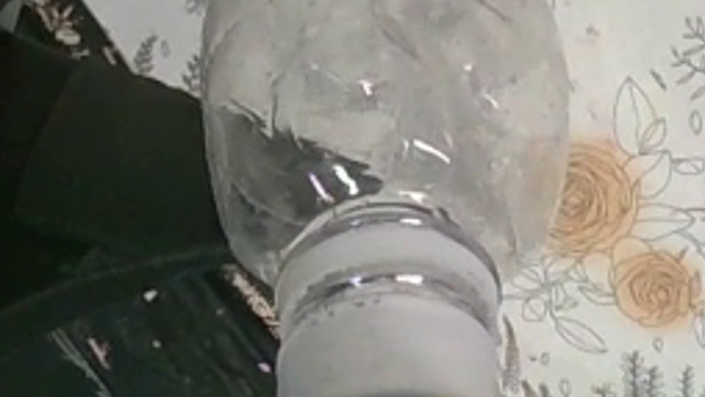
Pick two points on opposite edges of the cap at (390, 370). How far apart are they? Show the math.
Real size ~ 2.8 cm
Endpoints: (278, 370), (498, 370)
Size in pixels = 498 - 278 = 220 px
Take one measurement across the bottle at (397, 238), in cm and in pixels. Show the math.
Real size ~ 4.8 cm
Endpoints: (229, 231), (539, 244)
Size in pixels = sqrt((539 - 229)**2 + (244 - 231)**2) = 310 px
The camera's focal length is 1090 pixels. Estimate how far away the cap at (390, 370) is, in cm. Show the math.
Depth = focal length * real size / size in pixels = 1090 * 2.8 / 220 = 13.9 cm
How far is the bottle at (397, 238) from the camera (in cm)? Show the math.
Depth = focal length * real size / size in pixels = 1090 * 4.8 / 310 = 16.9 cm
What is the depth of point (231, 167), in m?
0.164
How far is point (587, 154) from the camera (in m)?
0.369
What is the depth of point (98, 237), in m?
0.184
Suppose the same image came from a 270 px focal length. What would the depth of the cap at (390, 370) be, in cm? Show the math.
Depth = focal length * real size / size in pixels = 270 * 2.8 / 220 = 3.4 cm
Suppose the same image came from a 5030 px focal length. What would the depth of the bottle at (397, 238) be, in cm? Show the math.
Depth = focal length * real size / size in pixels = 5030 * 4.8 / 310 = 77.9 cm
